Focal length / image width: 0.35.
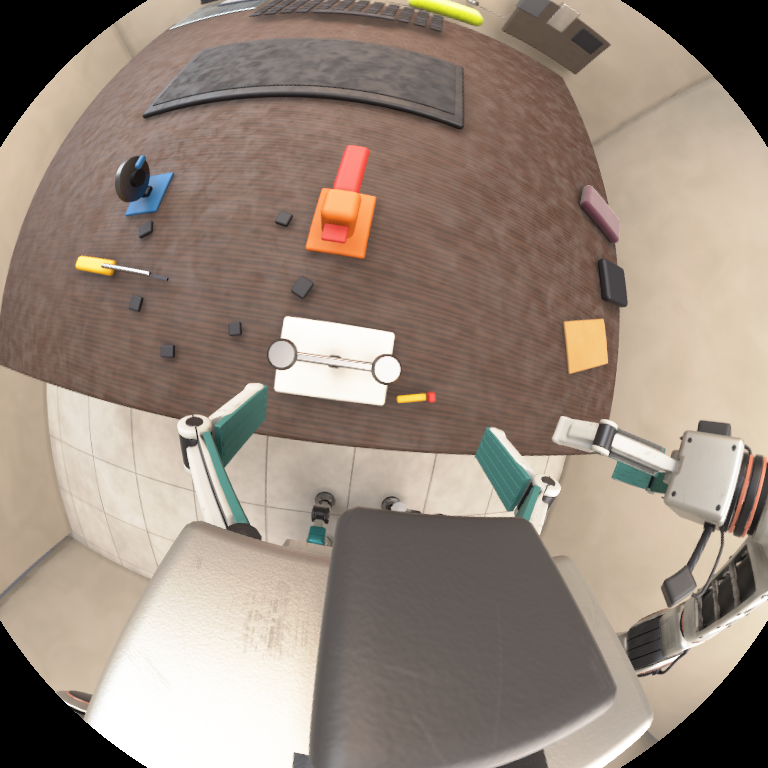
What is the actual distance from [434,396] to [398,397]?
0.187 ft

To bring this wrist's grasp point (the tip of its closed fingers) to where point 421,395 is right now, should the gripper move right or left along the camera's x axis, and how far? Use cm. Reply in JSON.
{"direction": "right", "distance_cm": 6.4}

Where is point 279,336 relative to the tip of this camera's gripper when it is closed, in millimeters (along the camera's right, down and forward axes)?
(-162, -101, 235)

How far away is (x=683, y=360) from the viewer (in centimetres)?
72.9

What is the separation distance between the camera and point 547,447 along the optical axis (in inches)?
20.89

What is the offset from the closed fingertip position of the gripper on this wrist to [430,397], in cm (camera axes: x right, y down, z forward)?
(7.8, -0.5, 25.2)

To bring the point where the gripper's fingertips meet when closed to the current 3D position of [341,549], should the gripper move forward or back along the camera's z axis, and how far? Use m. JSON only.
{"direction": "back", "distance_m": 0.144}

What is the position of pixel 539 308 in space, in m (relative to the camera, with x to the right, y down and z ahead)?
(0.328, -0.159, 0.494)

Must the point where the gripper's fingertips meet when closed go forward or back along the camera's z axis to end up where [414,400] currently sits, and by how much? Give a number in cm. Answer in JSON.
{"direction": "forward", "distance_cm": 26.0}

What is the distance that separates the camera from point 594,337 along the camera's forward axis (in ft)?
1.72

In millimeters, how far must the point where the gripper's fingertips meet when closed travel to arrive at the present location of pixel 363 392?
259

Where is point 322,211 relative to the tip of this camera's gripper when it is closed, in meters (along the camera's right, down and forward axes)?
(-0.075, -0.249, 0.126)

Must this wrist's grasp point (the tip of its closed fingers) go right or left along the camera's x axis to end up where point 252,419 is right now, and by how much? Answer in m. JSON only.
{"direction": "left", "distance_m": 0.071}

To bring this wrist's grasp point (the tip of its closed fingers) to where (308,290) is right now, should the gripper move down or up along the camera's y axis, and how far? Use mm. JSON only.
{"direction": "up", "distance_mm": 173}

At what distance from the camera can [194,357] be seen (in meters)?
0.38

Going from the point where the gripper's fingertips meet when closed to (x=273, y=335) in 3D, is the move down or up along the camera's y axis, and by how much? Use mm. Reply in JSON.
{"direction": "up", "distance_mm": 103}

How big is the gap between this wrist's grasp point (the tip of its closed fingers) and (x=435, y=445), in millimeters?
328

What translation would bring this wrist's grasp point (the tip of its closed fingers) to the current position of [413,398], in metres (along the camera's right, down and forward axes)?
(0.051, -0.003, 0.259)
